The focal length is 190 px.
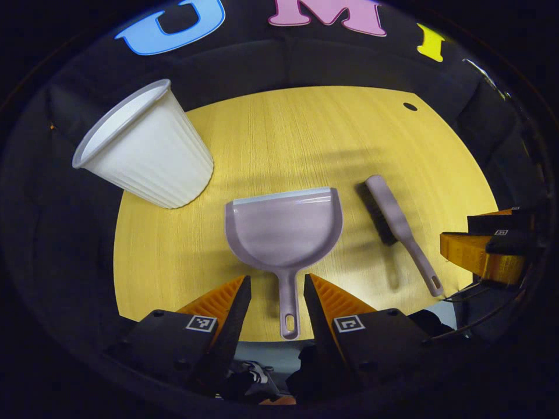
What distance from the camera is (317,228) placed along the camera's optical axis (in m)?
0.312

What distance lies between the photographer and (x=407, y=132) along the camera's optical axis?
0.383m

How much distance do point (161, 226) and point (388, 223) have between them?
0.458m

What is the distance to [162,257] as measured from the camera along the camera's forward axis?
33.4 centimetres

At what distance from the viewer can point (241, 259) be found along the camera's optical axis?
285 millimetres

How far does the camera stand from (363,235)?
0.994ft

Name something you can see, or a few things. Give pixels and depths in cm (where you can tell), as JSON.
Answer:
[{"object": "yellow wooden desktop", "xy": [287, 134], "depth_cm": 41.5}, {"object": "white ribbed garbage bin", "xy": [144, 149]}, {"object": "small broom", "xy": [397, 227], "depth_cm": 25.4}, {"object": "dustpan", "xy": [284, 232], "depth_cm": 31.7}]

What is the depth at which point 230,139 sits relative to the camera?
435mm

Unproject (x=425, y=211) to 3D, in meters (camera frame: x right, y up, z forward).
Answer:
(0.297, -0.003, 0.294)

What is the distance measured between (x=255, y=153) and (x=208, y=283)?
0.324m

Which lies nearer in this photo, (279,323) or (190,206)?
(279,323)

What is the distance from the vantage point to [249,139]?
425 mm

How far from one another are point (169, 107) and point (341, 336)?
0.336 meters

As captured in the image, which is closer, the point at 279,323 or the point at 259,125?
the point at 279,323

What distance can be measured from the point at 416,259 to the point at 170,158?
16.67 inches

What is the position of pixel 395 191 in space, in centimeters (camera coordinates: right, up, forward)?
(23.3, 4.3, 32.3)

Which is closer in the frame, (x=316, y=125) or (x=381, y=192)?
(x=381, y=192)

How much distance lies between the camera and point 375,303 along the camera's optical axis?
25.2cm
